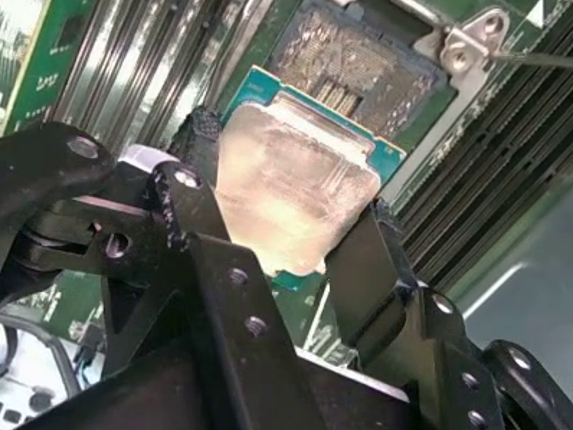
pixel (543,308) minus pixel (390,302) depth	7.2cm
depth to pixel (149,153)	12.4cm
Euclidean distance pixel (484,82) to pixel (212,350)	14.3cm
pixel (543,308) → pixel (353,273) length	9.0cm
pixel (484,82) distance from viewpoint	18.2cm
